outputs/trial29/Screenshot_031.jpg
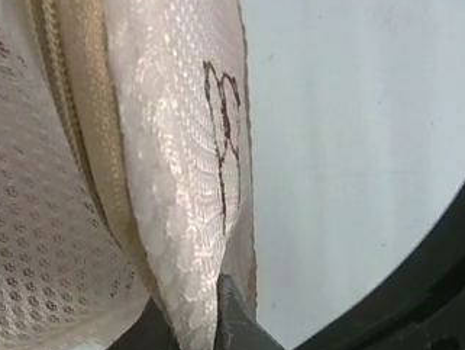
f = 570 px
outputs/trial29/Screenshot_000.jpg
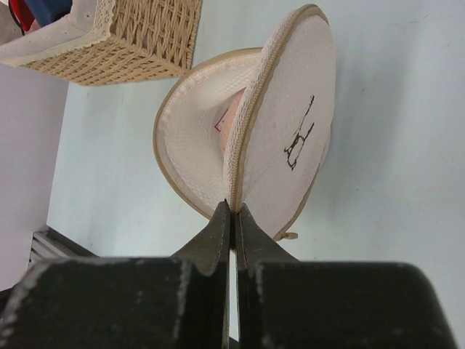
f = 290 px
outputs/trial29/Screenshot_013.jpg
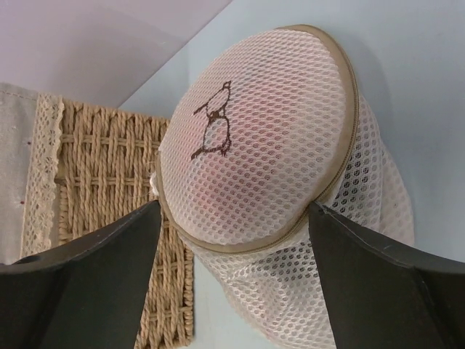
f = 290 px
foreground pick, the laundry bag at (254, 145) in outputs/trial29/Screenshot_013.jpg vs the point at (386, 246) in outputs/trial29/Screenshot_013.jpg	the point at (386, 246) in outputs/trial29/Screenshot_013.jpg
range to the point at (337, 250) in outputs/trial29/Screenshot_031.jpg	483 mm
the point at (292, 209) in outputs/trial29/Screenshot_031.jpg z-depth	447 mm
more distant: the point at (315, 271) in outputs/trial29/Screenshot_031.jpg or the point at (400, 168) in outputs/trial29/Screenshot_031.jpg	the point at (400, 168) in outputs/trial29/Screenshot_031.jpg
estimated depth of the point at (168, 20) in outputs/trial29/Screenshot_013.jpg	323 mm
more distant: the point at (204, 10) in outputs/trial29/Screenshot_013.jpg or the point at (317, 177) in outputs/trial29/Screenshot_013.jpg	the point at (204, 10) in outputs/trial29/Screenshot_013.jpg
